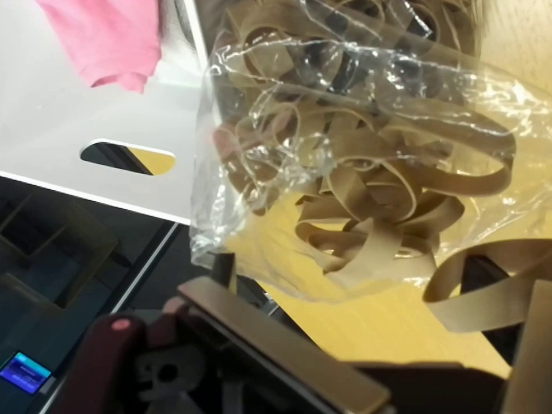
**Question:** Between point (x=57, y=50) and point (x=15, y=333), which is further from where the shot was taken? Format: JSON
**Answer:** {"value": "point (x=15, y=333)"}

**Question:** From where the camera is, is point (x=103, y=225) the more distant one compared to point (x=244, y=216)? Format: JSON
**Answer:** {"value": true}

**Question:** Checking: how far is point (x=67, y=255) from my camera right now in centimetres? Format: JSON
**Answer:** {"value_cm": 338.4}

**Question:** From the camera's viewpoint, is point (x=272, y=123) closer in than point (x=163, y=68)? Format: JSON
**Answer:** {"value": true}

